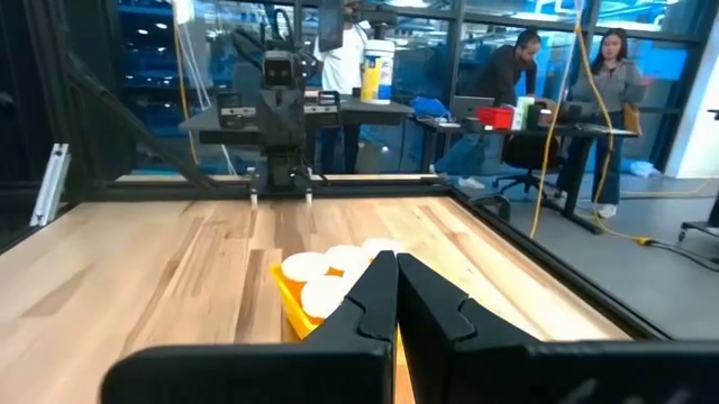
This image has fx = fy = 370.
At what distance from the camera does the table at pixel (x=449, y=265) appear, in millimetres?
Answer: Around 517mm.
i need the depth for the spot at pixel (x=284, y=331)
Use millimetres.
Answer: Somewhere near 366mm.
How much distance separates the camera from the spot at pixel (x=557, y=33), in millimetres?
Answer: Approximately 3695mm.
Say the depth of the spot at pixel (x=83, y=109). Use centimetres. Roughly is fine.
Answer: About 62cm.
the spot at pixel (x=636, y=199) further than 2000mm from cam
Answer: Yes
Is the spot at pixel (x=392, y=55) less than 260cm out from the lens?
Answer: Yes
